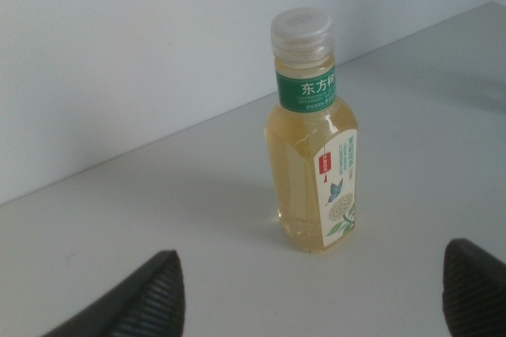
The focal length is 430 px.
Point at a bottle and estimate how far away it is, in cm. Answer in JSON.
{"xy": [313, 124], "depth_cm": 29.1}
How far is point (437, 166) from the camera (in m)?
0.463
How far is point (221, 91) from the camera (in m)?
0.544
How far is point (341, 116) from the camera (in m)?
0.302
